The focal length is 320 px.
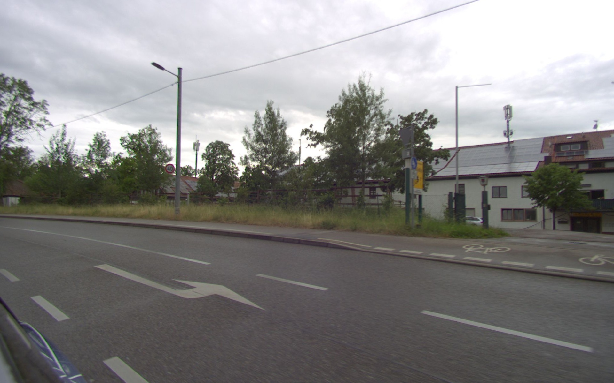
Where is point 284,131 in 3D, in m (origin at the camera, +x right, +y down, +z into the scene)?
(-1.27, -4.17, 23.35)

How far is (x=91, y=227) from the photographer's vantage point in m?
16.0

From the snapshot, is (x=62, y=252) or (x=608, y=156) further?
(x=608, y=156)

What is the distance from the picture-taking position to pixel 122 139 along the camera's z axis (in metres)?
57.8

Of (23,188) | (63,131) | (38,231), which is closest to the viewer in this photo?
(38,231)

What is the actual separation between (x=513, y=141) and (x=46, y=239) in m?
63.5

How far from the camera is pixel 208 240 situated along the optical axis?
33.7ft

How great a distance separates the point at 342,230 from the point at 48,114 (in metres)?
47.4

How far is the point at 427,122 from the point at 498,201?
18.3m

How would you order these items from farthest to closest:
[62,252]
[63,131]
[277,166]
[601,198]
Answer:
1. [63,131]
2. [601,198]
3. [277,166]
4. [62,252]

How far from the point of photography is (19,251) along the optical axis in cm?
925

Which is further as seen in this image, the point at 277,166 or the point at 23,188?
the point at 23,188

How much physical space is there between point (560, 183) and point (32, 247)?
3115cm

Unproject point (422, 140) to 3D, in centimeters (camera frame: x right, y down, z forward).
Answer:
(1267, -513, 3354)

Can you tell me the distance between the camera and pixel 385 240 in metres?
9.41

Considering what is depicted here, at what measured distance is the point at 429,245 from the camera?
8320 mm

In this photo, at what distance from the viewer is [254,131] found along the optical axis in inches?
913

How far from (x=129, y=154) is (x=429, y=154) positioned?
2286 inches

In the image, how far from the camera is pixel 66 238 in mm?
11911

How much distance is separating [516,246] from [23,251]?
1339cm

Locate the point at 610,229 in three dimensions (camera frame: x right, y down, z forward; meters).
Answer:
(32.71, 3.98, 33.89)

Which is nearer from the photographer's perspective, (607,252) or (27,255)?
(607,252)

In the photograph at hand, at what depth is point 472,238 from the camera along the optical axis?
978 centimetres
